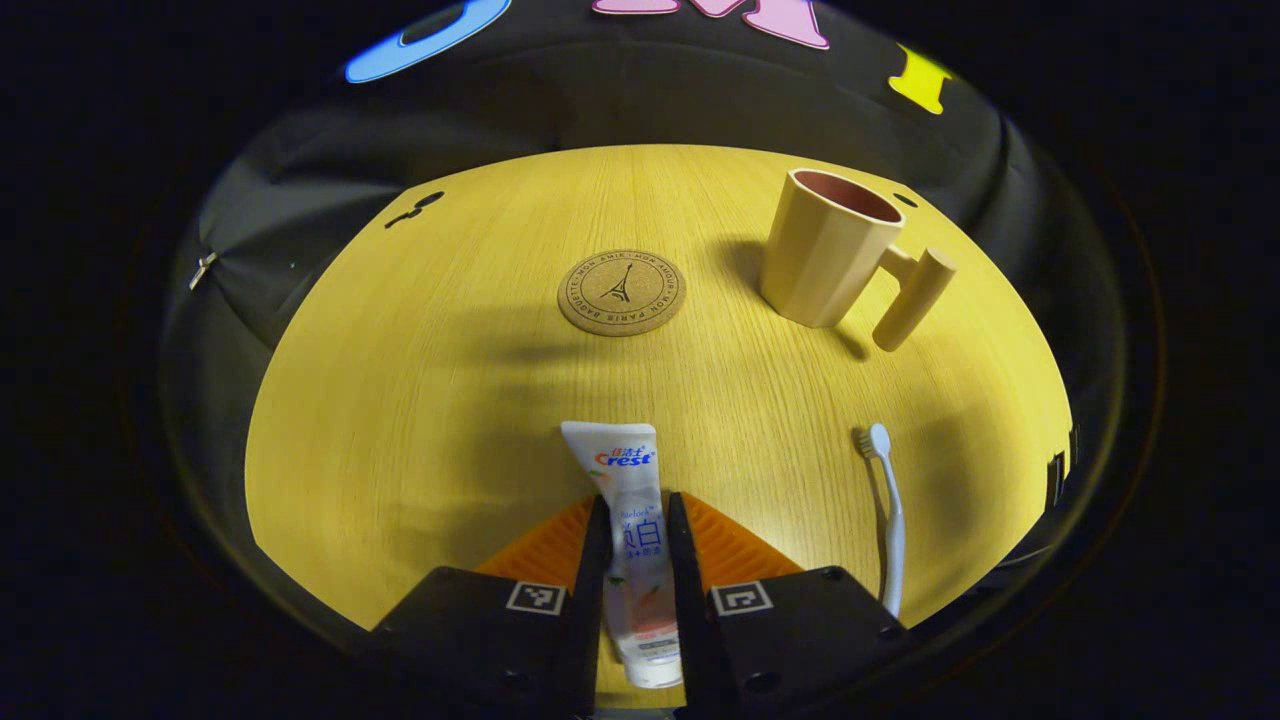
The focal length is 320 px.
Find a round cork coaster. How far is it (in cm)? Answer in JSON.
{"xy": [624, 286], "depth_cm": 22.1}
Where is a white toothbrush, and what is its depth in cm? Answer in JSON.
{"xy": [873, 443], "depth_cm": 14.0}
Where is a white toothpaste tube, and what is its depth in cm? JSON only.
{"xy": [615, 448], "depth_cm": 13.1}
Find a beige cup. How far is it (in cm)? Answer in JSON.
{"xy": [837, 223], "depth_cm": 12.7}
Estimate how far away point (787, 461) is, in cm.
15.2
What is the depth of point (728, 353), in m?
0.190
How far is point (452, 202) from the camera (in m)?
0.336
